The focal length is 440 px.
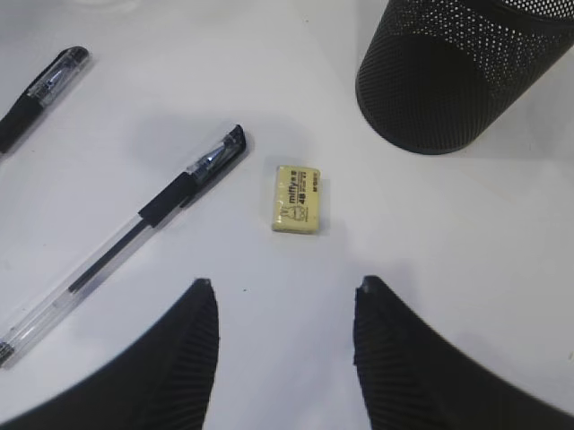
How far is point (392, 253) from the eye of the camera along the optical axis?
222 millimetres

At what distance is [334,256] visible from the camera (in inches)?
8.59

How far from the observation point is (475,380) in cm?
7.1

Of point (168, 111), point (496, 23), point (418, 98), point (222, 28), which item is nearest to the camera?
point (496, 23)

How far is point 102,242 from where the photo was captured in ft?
0.68

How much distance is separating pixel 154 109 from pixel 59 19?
81 millimetres

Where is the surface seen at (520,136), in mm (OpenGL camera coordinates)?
(136, 36, -260)

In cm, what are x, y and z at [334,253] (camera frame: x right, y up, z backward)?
(2.2, -2.7, -21.9)

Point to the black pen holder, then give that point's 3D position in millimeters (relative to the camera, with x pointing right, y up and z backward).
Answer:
[448, 73], at (68, 53, -188)

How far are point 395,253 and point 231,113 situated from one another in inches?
4.52

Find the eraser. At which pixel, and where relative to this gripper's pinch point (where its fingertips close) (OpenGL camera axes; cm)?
(298,200), offset (0.6, 2.4, -9.3)

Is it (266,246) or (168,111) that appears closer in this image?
(266,246)

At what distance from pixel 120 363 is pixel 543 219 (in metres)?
0.23

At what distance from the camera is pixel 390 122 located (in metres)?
0.23

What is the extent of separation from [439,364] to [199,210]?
160mm

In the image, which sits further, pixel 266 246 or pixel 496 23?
pixel 266 246

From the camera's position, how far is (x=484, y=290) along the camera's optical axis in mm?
221

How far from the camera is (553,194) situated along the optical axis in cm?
24.7

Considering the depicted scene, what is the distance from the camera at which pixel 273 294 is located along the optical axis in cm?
20.7
